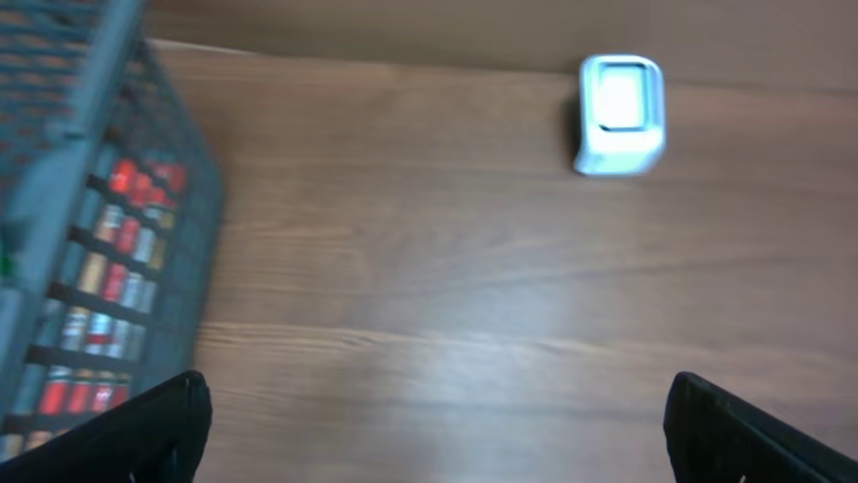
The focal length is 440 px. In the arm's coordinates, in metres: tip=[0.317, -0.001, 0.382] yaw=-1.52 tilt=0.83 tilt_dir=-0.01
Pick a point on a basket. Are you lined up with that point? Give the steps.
Basket: pixel (111, 183)
Where the gripper would land if lowered vertically: (405, 411)
Gap right in the image ≈ -0.209 m
Gap up in the image ≈ 0.143 m
Image right, in the arm's axes = (cos(yaw), sin(yaw)) = (cos(-1.52), sin(-1.52)) = (0.051, -0.999)
Image up, in the arm's axes = (-sin(yaw), cos(yaw)) = (0.999, 0.051)
Move = gap right · image right + gap up · image up = -0.209 · (0.051, -0.999) + 0.143 · (0.999, 0.051) = (0.132, 0.216) m
Target = tip + move = (0.317, -0.001) + (0.132, 0.216) = (0.449, 0.215) m
Distance to move = √(0.132² + 0.216²) = 0.253 m
Lined up (within 0.02 m)? 0.253 ≥ 0.02, so no
